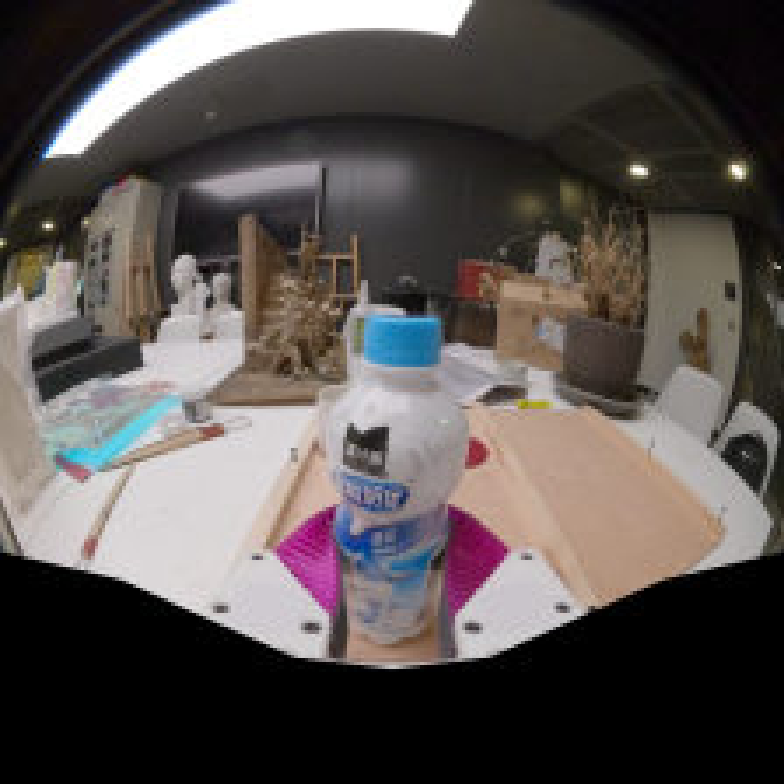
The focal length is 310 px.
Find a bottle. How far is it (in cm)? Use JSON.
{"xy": [400, 474], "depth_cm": 9.0}
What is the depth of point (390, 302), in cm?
244.3
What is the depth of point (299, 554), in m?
0.097
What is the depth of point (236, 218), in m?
2.108
